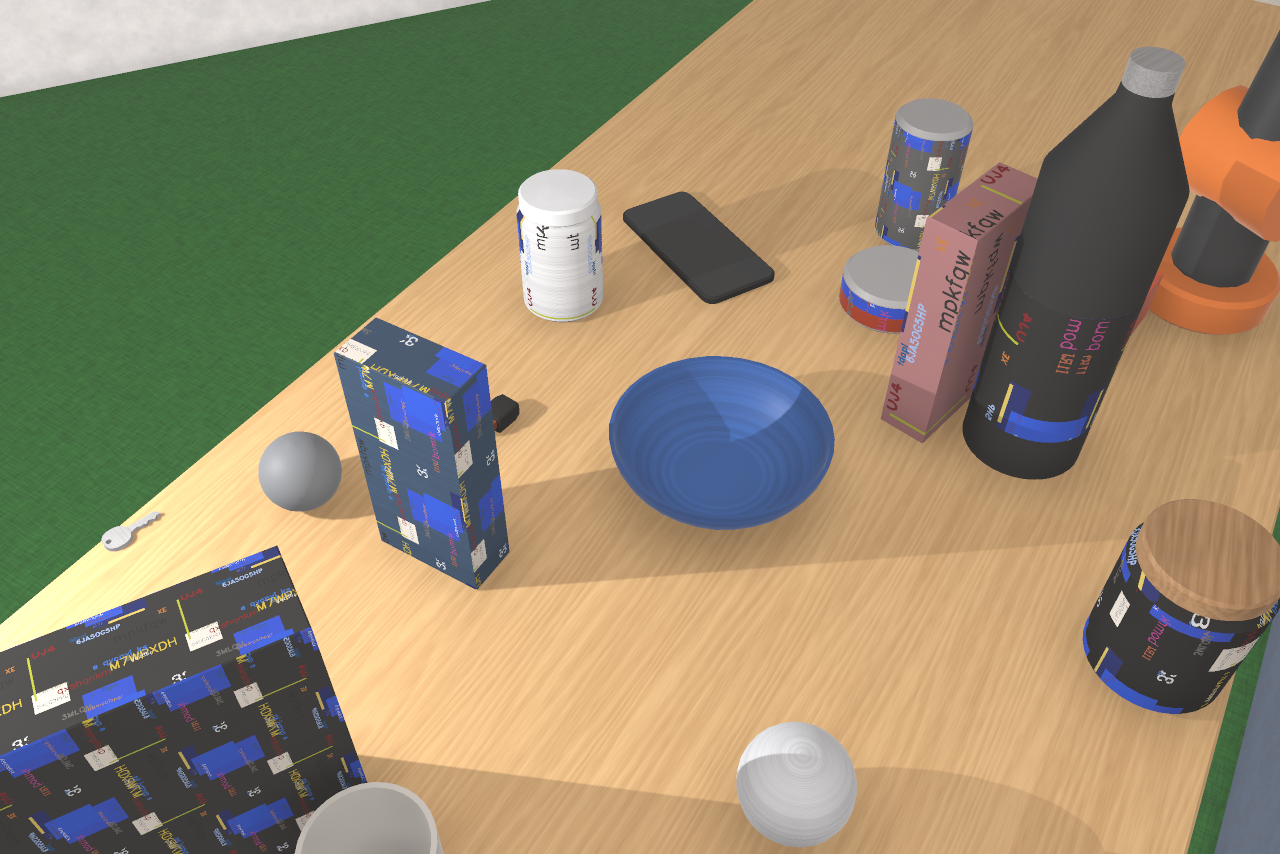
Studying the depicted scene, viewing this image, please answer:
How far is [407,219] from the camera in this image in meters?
2.393

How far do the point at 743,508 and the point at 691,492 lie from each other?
40 millimetres

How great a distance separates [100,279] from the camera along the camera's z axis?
2242mm

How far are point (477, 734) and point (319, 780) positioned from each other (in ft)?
0.411

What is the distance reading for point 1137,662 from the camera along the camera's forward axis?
2.185ft

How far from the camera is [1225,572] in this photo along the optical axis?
2.052 feet

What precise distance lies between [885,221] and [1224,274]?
28.3 centimetres

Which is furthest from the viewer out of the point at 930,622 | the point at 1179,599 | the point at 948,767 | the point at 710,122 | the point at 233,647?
the point at 710,122

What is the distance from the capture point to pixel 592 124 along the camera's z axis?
266.9 centimetres

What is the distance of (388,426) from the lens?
26.54 inches

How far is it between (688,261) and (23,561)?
1312mm

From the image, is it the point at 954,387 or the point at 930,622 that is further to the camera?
the point at 954,387

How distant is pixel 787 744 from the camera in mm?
602

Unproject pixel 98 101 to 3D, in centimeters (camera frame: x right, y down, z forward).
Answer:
(-132.9, -79.9, 272.9)

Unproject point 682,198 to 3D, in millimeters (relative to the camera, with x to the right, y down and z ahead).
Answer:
(41, -218, 1062)

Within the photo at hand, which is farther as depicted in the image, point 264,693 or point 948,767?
point 948,767

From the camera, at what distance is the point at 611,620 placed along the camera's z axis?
0.736m
